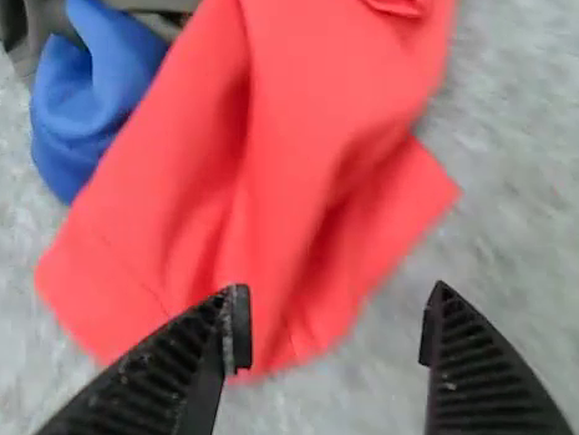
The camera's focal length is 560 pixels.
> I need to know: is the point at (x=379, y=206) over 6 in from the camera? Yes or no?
yes
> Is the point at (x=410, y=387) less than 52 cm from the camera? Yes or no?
yes
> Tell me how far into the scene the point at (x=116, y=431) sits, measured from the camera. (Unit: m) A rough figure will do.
I'd say 0.09 m.
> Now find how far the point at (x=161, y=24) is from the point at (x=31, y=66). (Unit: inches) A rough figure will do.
approx 2 in
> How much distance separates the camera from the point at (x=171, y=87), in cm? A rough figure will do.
Around 18 cm.
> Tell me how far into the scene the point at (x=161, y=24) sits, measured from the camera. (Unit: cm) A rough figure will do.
It's about 18 cm away.
